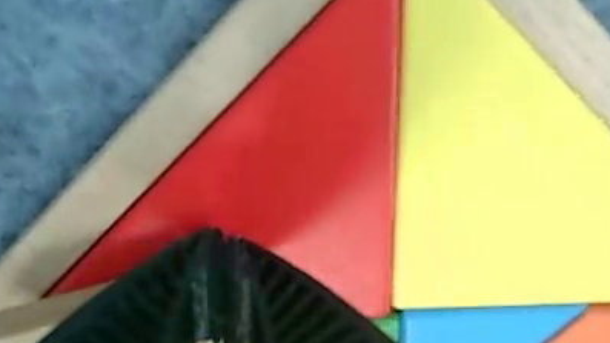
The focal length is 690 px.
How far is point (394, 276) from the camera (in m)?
0.13
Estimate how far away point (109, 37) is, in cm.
12.1
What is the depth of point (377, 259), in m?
0.12
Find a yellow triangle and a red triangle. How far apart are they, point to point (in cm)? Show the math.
Yellow triangle: pixel (527, 205), depth ≈ 12.2 cm
Red triangle: pixel (292, 166), depth ≈ 11.9 cm
Gap across the image ≈ 4.2 cm
Depth gap = 12.2 − 11.9 = 0.3 cm
Total distance = √(gap across the image² + depth gap²) = √(4.2² + 0.3²) = 4.2 cm
